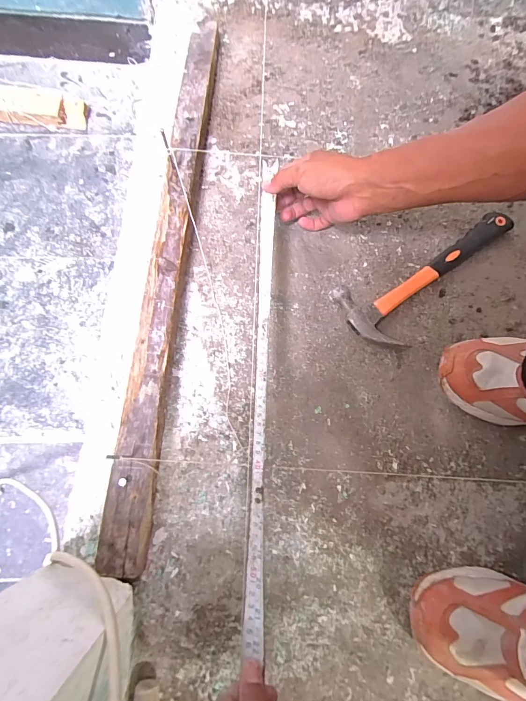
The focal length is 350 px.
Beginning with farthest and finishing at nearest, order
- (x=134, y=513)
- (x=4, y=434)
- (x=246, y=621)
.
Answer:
(x=4, y=434), (x=134, y=513), (x=246, y=621)

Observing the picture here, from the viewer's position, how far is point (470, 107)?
59.1 cm

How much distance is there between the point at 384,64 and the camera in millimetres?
616

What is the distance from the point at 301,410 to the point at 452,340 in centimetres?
23.5

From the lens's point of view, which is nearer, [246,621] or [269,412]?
[246,621]

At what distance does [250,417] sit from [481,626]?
12.47 inches

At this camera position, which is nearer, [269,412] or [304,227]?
[269,412]

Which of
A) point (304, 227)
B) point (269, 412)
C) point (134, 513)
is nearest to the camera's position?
point (134, 513)

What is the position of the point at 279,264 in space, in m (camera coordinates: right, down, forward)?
(0.024, -0.126, 0.517)

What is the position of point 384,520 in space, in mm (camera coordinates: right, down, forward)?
(147, 205, 424)

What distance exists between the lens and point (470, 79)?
2.020ft

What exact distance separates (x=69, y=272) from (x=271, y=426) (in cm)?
48.3

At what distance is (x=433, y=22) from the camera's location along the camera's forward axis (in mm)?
645

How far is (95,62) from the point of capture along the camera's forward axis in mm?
763

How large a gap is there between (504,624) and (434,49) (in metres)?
0.86

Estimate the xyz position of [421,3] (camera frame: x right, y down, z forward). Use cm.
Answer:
(28.5, -62.5, 63.1)

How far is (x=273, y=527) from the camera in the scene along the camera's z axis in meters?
0.42

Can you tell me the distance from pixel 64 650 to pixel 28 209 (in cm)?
71.8

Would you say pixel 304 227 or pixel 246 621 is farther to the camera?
pixel 304 227

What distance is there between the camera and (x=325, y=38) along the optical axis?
0.63 m

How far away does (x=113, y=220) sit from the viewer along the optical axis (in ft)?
2.23

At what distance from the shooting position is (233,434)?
0.45 meters

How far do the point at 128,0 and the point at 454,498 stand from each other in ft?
3.25
